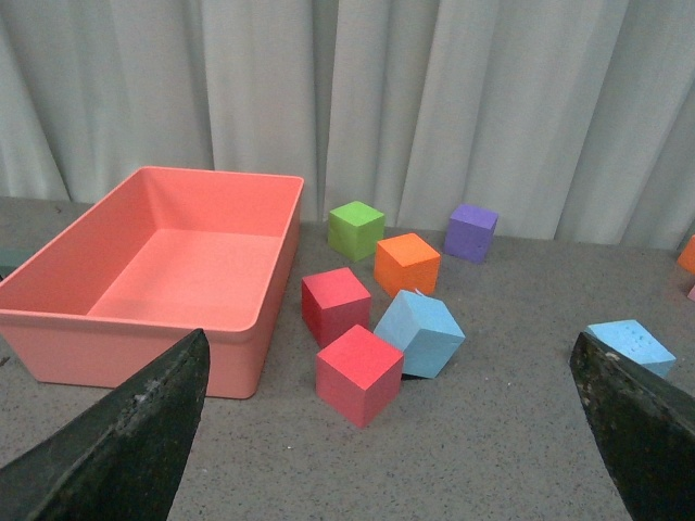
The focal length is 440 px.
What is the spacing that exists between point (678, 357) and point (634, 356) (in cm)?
14.3

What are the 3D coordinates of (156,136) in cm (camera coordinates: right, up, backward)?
(-29.6, 20.4, -67.3)

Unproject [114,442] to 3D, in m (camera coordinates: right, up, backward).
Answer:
(-0.035, -0.027, -0.065)

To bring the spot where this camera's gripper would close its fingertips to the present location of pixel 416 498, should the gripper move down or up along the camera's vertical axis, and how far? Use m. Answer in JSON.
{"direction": "down", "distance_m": 0.171}

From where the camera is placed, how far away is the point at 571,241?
2.386 feet

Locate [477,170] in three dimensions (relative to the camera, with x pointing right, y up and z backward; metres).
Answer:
(0.207, 0.152, -0.686)

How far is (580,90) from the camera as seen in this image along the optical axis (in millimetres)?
592

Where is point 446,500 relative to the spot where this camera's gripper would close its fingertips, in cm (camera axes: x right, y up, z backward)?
(7.2, -17.3, -25.0)

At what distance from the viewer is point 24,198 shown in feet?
2.48

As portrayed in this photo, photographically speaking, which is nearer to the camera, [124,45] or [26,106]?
[124,45]

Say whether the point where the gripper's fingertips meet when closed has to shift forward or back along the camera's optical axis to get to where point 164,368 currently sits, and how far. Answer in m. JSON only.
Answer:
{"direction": "back", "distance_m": 0.020}

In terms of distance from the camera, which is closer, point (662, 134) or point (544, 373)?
point (544, 373)

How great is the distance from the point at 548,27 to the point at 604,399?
2.024 feet

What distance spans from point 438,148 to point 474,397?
373 millimetres

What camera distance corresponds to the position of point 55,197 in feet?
2.48

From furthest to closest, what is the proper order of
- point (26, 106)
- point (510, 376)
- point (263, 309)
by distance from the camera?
point (26, 106), point (510, 376), point (263, 309)

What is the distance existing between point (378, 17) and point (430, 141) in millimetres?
181

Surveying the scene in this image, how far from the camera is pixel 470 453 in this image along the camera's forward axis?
1.278ft

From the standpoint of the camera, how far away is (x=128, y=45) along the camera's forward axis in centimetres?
59.8

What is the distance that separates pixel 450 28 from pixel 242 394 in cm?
50.9

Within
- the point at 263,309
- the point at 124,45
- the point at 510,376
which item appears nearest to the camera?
the point at 263,309

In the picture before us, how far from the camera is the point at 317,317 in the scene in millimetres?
477

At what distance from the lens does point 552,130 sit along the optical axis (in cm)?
62.1

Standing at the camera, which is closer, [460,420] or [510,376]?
[460,420]

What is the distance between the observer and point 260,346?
0.41 metres

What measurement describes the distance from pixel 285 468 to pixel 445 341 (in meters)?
0.19

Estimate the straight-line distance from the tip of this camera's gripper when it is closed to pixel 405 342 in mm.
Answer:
330
